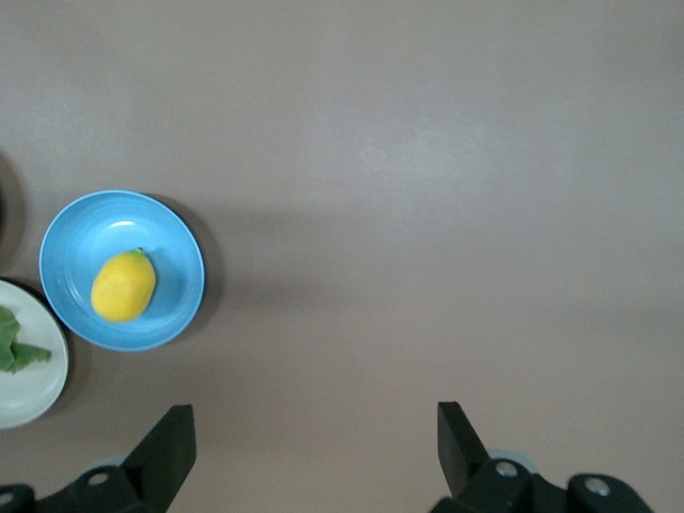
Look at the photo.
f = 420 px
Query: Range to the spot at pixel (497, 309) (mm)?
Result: 526 mm
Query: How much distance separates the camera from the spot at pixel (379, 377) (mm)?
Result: 541 mm
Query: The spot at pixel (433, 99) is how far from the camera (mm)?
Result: 483 mm
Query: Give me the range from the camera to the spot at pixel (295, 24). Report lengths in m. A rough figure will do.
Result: 0.47 m
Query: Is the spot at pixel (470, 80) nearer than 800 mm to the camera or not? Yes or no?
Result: yes
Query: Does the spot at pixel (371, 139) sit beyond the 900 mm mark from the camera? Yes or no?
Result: no
